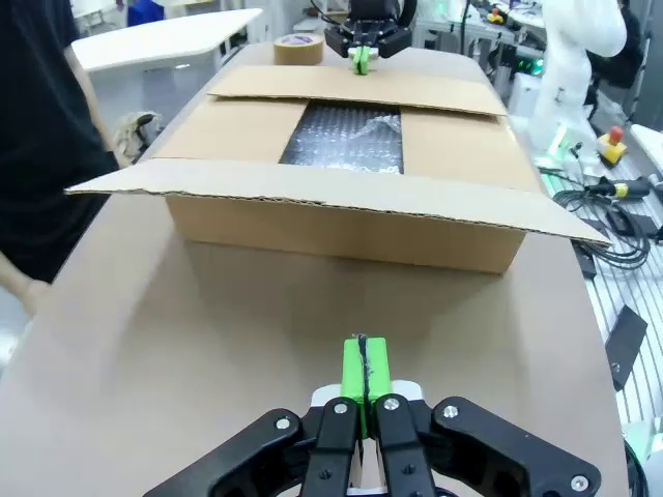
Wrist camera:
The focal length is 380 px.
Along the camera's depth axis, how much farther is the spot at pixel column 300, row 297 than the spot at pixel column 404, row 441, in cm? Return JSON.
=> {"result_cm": 26}
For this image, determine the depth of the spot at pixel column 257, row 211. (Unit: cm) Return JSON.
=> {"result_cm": 34}
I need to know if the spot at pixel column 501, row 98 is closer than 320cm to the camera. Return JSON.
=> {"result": true}
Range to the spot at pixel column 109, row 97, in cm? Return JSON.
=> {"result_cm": 275}
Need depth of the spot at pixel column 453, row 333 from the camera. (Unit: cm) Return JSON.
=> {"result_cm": 32}
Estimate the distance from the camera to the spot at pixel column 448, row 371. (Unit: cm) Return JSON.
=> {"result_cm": 29}
